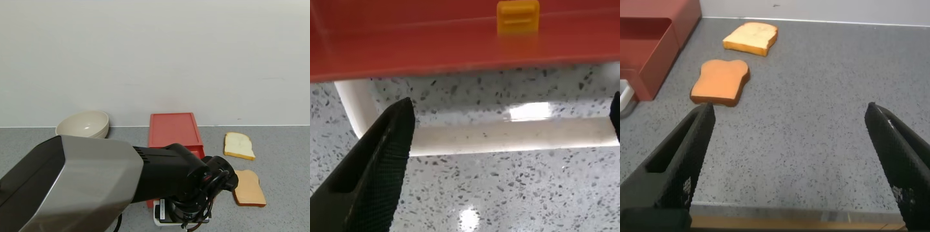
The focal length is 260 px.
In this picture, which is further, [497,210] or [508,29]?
[497,210]

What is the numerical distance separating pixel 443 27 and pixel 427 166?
88mm

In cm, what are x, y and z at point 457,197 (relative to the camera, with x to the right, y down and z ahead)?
(-0.5, 5.7, 18.2)

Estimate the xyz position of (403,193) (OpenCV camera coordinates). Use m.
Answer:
(-0.041, 0.053, 0.183)

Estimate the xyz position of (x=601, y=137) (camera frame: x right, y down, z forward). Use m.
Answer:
(0.068, 0.010, 0.123)

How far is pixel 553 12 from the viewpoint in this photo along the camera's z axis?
12.1 centimetres

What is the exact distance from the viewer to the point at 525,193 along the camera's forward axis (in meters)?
0.17

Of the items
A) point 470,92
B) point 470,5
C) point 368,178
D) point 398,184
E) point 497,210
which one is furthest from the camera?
point 497,210

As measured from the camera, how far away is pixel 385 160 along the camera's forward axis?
3.54 inches

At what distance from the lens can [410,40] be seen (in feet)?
0.37

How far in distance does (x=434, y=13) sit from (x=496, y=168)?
0.10 m

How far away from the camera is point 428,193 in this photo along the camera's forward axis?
18.1 cm

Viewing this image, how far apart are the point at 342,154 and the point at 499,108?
0.10 metres

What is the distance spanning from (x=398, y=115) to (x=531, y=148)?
6.9 centimetres

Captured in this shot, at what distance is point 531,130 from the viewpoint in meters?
0.13

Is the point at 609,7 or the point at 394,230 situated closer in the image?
the point at 609,7

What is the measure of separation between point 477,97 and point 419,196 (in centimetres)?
8.5

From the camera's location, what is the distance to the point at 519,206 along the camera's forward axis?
0.18 metres

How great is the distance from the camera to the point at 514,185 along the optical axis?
17.3cm

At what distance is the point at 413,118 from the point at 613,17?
10.1cm

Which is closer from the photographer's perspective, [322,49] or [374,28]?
[322,49]

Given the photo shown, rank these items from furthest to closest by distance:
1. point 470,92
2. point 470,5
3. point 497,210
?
point 497,210, point 470,92, point 470,5

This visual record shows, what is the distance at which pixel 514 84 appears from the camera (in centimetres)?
14.0
